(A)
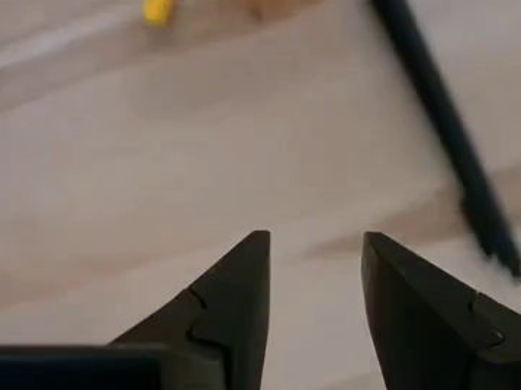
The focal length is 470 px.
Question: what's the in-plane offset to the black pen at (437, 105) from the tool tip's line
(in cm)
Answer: Right by 4.5 cm, up by 2.2 cm

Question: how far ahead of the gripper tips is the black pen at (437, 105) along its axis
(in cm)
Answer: Approx. 6.7 cm

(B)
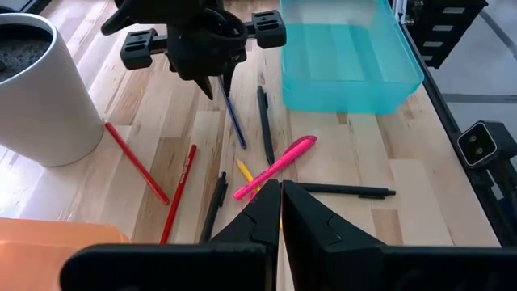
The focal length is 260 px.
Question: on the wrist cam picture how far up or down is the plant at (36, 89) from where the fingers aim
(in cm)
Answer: Up by 2.4 cm

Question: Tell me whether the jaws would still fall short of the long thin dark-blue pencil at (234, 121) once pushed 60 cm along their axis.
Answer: No

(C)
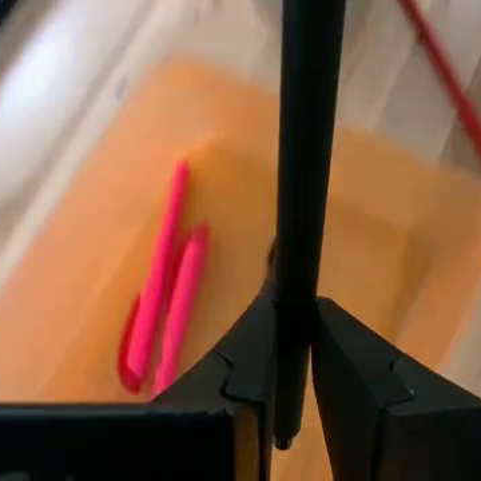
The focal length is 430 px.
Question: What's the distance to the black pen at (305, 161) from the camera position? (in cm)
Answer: Approx. 7.9 cm

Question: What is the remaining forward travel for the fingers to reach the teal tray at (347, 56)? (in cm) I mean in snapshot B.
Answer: Approx. 39.6 cm

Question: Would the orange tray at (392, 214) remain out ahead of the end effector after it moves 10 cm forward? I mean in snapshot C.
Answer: Yes

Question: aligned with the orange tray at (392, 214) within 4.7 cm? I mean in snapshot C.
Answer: No

